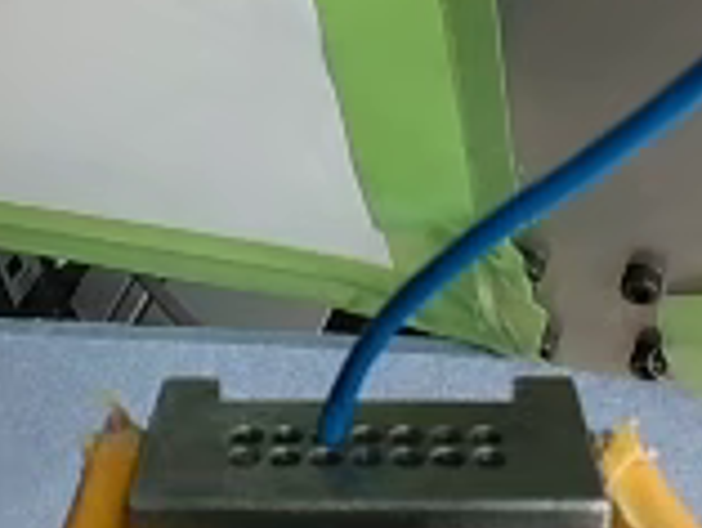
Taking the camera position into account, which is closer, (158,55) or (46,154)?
(158,55)

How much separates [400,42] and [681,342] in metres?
0.108

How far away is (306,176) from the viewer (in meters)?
0.365

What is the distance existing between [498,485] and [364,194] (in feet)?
0.802

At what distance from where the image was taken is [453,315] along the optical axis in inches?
15.10

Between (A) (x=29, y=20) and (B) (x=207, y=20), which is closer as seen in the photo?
(B) (x=207, y=20)

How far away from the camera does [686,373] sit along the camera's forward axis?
0.355 meters

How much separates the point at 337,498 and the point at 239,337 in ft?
0.966

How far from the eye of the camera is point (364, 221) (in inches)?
14.63

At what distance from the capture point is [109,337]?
41.6cm

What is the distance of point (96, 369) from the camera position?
0.424 m

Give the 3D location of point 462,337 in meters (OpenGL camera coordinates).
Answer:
(0.033, -0.022, -0.392)

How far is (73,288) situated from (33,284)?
5.6cm

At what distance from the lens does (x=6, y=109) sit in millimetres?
395

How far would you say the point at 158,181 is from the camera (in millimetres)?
394

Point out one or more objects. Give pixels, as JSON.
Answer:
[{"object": "blue cable", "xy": [637, 123]}]

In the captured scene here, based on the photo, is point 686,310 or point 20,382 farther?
point 20,382

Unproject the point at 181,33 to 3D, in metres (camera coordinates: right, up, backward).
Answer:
(-0.043, 0.058, -0.339)
